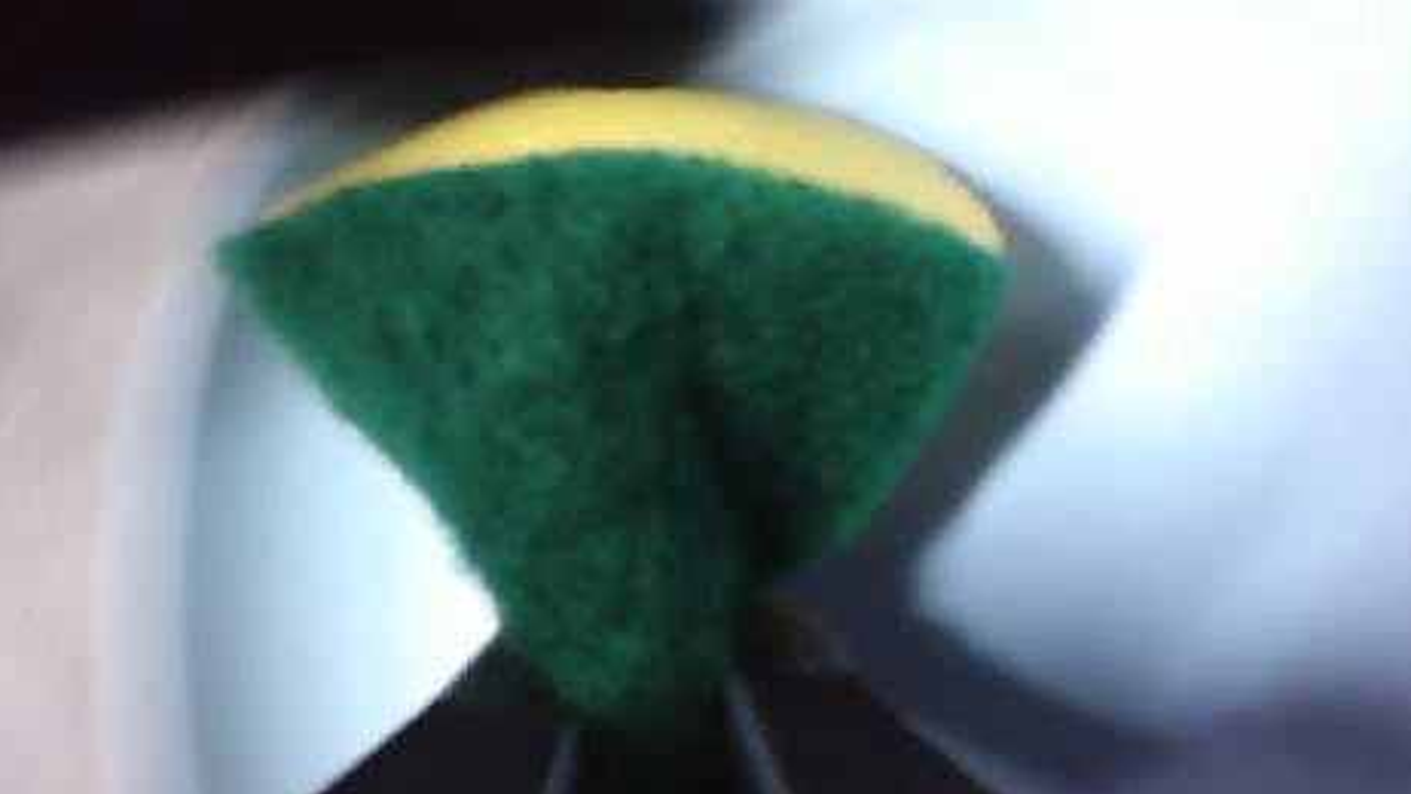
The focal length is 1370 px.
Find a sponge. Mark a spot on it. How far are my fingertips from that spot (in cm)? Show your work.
Where the fingertips would meet: pixel (649, 576), depth ≈ 13.4 cm
Sponge: pixel (658, 331), depth ≈ 9.8 cm
Ahead = object depth − fingertip depth = 9.8 − 13.4 = -3.6 cm
Right of the fingertips ≈ 0.1 cm
Down from the fingertips ≈ -2.4 cm
Total distance = √(ahead² + right² + down²) = √((-3.6)² + 0.1² + (-2.4)²) = 4.3 cm
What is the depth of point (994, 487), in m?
0.158
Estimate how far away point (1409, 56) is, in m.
0.143
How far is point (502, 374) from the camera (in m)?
0.097
